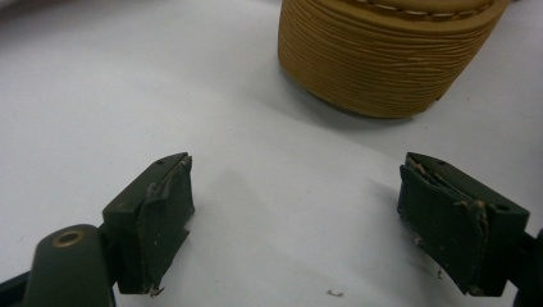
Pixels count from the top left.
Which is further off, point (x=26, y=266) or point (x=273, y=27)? point (x=273, y=27)
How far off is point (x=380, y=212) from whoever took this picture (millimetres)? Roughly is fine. 101
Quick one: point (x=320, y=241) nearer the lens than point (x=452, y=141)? Yes.
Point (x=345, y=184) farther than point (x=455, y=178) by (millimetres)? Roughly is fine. 37
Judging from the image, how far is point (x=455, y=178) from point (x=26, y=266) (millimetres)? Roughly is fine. 134
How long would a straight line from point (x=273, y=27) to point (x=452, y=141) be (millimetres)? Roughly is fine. 114
